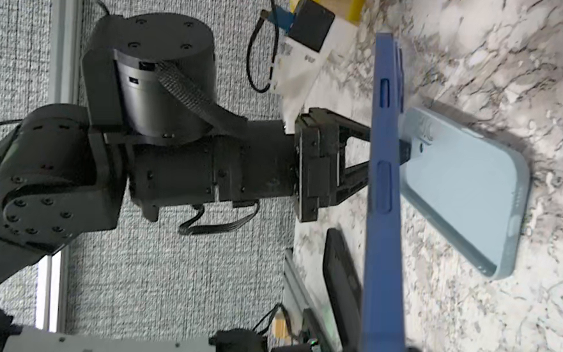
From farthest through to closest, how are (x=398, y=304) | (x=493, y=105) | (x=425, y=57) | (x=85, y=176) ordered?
(x=425, y=57) → (x=85, y=176) → (x=493, y=105) → (x=398, y=304)

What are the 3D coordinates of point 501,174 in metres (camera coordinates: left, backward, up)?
(-0.131, -0.235, 0.000)

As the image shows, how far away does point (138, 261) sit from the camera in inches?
33.97

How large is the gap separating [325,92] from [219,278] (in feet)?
1.391

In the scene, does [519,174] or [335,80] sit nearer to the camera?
[519,174]

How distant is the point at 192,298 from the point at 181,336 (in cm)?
6.9

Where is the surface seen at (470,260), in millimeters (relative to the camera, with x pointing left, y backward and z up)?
(-121, -261, -51)

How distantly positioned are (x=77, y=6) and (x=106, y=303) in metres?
0.472

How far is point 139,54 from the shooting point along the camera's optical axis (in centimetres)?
26.1

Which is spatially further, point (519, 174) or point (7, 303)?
point (7, 303)

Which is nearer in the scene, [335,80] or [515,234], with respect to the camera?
[515,234]

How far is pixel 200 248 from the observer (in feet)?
2.872

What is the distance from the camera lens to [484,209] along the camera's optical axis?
254 mm

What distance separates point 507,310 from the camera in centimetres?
23.3

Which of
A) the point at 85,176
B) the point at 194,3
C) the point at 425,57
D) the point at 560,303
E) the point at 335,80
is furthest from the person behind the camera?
the point at 194,3

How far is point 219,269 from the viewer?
888 millimetres

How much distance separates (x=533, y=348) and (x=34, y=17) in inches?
32.33

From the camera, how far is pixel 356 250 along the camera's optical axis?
19.36 inches

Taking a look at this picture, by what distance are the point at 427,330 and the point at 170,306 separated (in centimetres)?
64.6

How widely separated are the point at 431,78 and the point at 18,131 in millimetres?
294

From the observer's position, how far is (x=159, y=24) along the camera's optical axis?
0.286m

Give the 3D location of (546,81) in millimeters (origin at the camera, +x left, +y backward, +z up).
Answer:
(-141, -200, 47)

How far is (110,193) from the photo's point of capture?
0.314 metres
